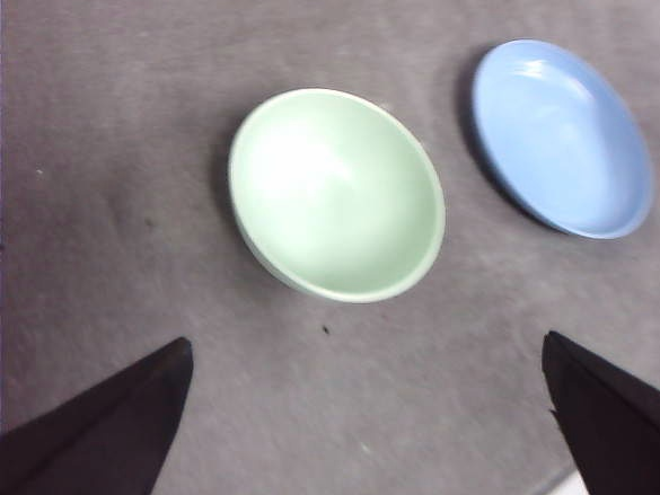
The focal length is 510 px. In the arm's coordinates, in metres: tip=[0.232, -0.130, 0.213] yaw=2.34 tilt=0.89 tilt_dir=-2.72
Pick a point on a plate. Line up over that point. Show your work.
Plate: at (561, 136)
Where the gripper would land: (236, 427)
Error right in the picture: about 0.281 m
Error up in the picture: about 0.271 m
Picture right, in the arm's axes = (cos(yaw), sin(yaw)) = (cos(2.34), sin(2.34)) = (-0.696, 0.718)
Picture up, in the arm's axes = (-sin(yaw), cos(yaw)) = (-0.718, -0.696)
Move = error right * picture right + error up * picture up = 0.281 * (-0.696, 0.718) + 0.271 * (-0.718, -0.696) = (-0.390, 0.013) m
New position = tip + move = (0.232, -0.130) + (-0.390, 0.013) = (-0.158, -0.117) m
Length of the move = sqrt((-0.390)^2 + 0.013^2) = 0.390 m
Lined up before moving (within 0.02 m)? 0.390 >= 0.02, so no
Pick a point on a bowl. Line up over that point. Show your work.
Bowl: at (337, 193)
Where the gripper would land: (236, 427)
Error right in the picture: about 0.050 m
Error up in the picture: about 0.151 m
Picture right, in the arm's axes = (cos(yaw), sin(yaw)) = (cos(2.34), sin(2.34)) = (-0.696, 0.718)
Picture up, in the arm's axes = (-sin(yaw), cos(yaw)) = (-0.718, -0.696)
Move = error right * picture right + error up * picture up = 0.050 * (-0.696, 0.718) + 0.151 * (-0.718, -0.696) = (-0.143, -0.069) m
New position = tip + move = (0.232, -0.130) + (-0.143, -0.069) = (0.089, -0.199) m
Length of the move = sqrt((-0.143)^2 + (-0.069)^2) = 0.159 m
Lined up before moving (within 0.02 m)? 0.159 >= 0.02, so no
